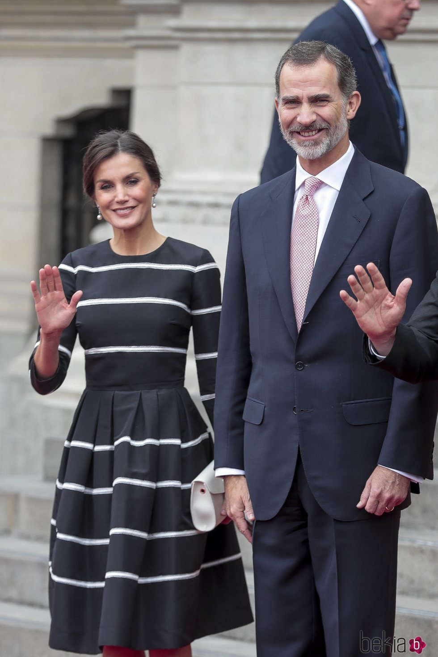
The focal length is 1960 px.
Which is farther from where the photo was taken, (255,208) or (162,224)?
(162,224)

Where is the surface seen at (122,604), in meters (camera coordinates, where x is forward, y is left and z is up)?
(6.17, 0.31, -0.87)

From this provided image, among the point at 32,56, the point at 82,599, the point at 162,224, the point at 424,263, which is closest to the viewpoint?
the point at 424,263

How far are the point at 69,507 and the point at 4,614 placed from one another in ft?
9.48

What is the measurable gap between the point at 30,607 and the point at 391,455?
449 cm

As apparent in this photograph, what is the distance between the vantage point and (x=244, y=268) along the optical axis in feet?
19.2

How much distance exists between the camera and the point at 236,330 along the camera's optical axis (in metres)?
5.86

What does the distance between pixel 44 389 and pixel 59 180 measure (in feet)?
34.0

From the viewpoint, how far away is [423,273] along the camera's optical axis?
530 cm

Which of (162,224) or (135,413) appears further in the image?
(162,224)

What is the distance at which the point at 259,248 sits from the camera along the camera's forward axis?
5723 millimetres

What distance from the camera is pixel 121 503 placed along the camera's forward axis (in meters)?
6.32

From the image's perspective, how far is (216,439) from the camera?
19.4 feet

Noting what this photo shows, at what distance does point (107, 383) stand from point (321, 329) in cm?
139

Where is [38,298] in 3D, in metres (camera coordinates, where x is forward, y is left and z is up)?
(6.23, 0.58, 0.09)

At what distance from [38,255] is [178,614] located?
416 inches

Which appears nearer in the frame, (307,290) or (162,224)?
(307,290)

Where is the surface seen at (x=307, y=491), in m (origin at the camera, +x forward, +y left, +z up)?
(5.46, -0.25, -0.46)

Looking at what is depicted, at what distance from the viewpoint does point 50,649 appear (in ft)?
28.7

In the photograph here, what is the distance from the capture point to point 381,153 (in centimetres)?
761

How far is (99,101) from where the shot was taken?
1614 cm

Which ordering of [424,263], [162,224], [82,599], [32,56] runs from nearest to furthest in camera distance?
1. [424,263]
2. [82,599]
3. [162,224]
4. [32,56]

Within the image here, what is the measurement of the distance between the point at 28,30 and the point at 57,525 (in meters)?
10.2
